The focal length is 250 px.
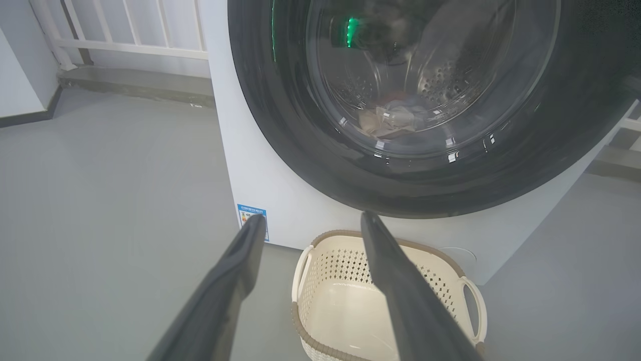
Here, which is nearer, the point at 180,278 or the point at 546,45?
the point at 546,45

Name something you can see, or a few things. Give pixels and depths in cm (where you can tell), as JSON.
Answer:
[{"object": "washing machine door", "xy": [501, 166], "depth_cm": 33.7}, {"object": "basket", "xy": [330, 265], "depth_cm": 54.8}, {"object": "white railing", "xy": [130, 30], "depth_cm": 115.5}, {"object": "blue label sticker", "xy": [249, 211]}]

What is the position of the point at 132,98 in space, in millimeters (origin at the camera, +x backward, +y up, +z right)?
(-1274, 511, -1022)

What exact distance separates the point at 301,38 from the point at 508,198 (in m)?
0.382

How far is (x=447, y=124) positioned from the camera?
369mm

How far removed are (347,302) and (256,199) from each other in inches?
11.96

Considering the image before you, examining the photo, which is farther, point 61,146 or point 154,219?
point 61,146

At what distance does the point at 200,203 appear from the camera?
0.735 metres

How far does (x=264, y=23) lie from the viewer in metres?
0.308

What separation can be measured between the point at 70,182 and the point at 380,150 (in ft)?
3.243

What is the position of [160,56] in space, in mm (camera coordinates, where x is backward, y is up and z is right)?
(-1263, 729, -865)

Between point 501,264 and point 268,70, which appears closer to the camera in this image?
point 268,70

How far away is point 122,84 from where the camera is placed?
1.208 metres

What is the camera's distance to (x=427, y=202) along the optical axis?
1.283 feet

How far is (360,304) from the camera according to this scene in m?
0.538

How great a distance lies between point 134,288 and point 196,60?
1.194m

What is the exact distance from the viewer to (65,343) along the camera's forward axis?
0.417 metres

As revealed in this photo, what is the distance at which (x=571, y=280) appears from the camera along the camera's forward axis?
0.625 metres
